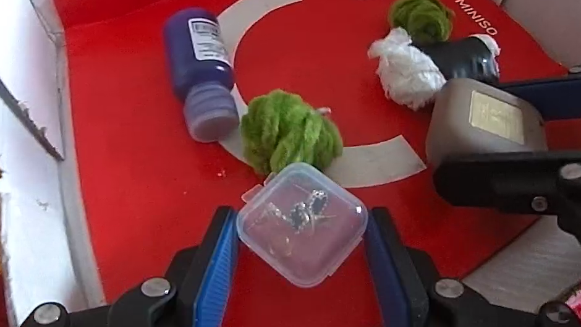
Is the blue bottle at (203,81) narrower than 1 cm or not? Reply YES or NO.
NO.

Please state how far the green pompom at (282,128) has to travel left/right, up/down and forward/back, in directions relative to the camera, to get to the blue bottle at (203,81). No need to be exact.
3 cm left, 2 cm up and 1 cm forward.

